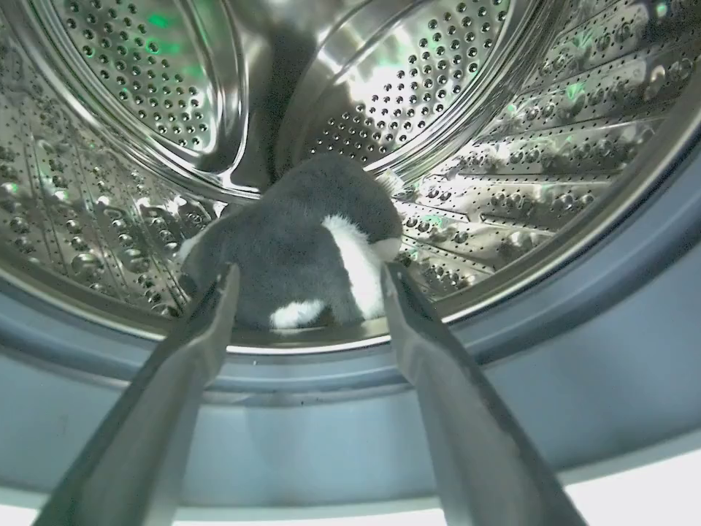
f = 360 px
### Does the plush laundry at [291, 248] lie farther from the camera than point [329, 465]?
yes

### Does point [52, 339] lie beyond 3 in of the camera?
yes

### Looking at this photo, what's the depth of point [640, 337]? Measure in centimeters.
That's 12.8 cm.

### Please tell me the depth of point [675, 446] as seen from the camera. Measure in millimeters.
About 116 mm.

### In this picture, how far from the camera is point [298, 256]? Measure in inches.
The depth is 10.5 in.

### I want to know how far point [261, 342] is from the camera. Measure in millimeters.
Estimated at 229 mm.

